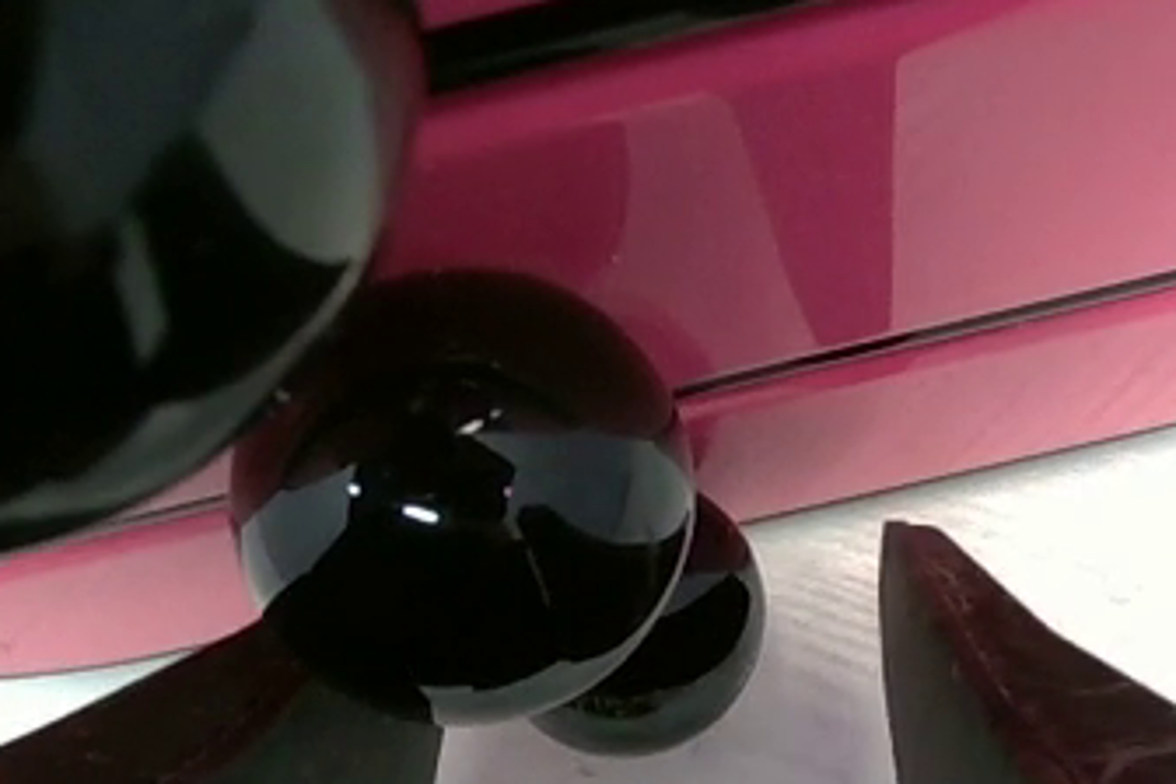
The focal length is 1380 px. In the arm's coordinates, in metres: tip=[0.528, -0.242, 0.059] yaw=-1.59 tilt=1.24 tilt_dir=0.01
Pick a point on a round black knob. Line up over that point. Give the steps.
Round black knob: at (463, 498)
Spot straight below the gripper: (663, 552)
Offset right in the image ≈ -0.005 m
Offset up in the image ≈ -0.012 m, after correcting for the viewing angle (in raw pixels, the point is above the landing spot)
Image right, in the arm's axes = (cos(yaw), sin(yaw)) = (cos(-1.59), sin(-1.59)) = (-0.019, -1.000)
Image up, in the arm's axes = (-sin(yaw), cos(yaw)) = (1.000, -0.019)
Move = offset right × image right + offset up × image up = -0.005 × (-0.019, -1.000) + (-0.012) × (1.000, -0.019) = (-0.012, 0.005) m
New position = tip + move = (0.528, -0.242) + (-0.012, 0.005) = (0.516, -0.237) m
Distance to move = √((-0.012)² + 0.005²) = 0.013 m
Already lined up (within 0.02 m)? 0.013 < 0.02, so yes
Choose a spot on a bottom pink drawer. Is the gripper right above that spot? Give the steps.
Bottom pink drawer: at (1132, 365)
Spot straight below the gripper: (663, 552)
Offset right in the image ≈ 0.050 m
Offset up in the image ≈ 0.018 m
Image right, in the arm's axes = (cos(yaw), sin(yaw)) = (cos(-1.59), sin(-1.59)) = (-0.019, -1.000)
Image up, in the arm's axes = (-sin(yaw), cos(yaw)) = (1.000, -0.019)
Move = offset right × image right + offset up × image up = 0.050 × (-0.019, -1.000) + 0.018 × (1.000, -0.019) = (0.017, -0.050) m
New position = tip + move = (0.528, -0.242) + (0.017, -0.050) = (0.545, -0.292) m
Distance to move = √(0.017² + (-0.050)²) = 0.053 m
Lined up (within 0.02 m)? 0.053 ≥ 0.02, so no
